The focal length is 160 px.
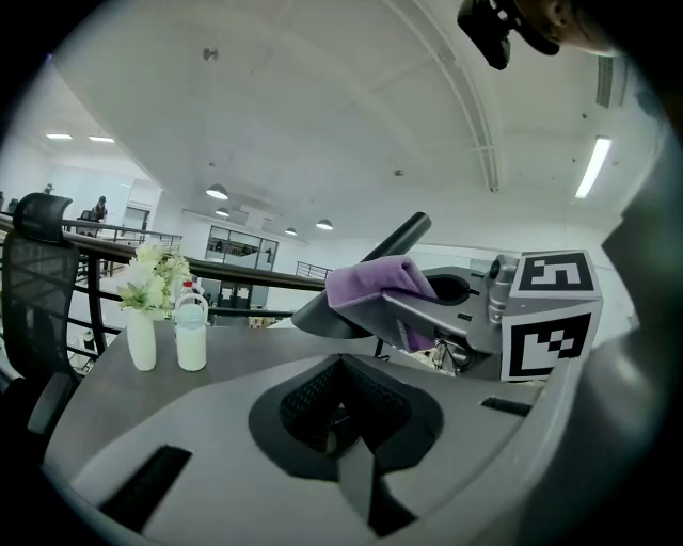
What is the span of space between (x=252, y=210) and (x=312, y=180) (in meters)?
2.69

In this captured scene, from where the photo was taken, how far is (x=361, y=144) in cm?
247.7

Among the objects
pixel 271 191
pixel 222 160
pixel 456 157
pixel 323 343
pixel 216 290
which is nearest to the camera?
pixel 323 343

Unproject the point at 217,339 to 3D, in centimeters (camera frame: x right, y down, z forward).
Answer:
(-46.5, 25.6, 48.9)

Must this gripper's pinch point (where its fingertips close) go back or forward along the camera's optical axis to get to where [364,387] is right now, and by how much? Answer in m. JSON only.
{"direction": "back", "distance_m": 0.030}

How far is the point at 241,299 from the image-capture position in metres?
5.56

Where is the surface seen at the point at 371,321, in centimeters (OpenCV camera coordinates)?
(3.7, 5.9, 18.5)

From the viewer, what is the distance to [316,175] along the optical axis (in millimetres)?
3519

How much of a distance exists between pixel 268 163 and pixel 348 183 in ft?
6.51

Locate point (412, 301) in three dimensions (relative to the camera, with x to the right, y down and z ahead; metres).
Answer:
(0.070, 0.029, 0.148)

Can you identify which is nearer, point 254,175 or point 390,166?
point 390,166

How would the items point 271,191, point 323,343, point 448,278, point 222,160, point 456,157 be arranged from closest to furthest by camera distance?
point 448,278 < point 323,343 < point 456,157 < point 222,160 < point 271,191

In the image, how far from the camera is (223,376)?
33.7cm

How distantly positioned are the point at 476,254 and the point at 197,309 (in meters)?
5.02

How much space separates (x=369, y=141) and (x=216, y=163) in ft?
11.62

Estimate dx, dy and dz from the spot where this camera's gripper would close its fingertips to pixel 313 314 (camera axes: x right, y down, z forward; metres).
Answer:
(-0.046, 0.004, 0.102)

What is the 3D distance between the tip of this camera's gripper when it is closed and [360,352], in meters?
0.69

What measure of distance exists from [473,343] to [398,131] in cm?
316.9

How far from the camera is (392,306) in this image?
6.45 inches

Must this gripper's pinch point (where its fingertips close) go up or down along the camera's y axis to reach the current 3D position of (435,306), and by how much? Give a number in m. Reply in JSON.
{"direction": "up", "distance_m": 0.022}

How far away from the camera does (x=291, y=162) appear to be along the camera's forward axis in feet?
10.19

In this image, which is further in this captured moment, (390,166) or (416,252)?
(416,252)

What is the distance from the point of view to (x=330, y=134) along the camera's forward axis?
2331 mm

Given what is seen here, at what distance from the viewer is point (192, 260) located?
0.55m

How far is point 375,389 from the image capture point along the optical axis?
73 mm

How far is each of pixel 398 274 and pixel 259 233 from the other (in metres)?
6.93

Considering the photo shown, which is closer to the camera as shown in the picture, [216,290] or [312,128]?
[312,128]
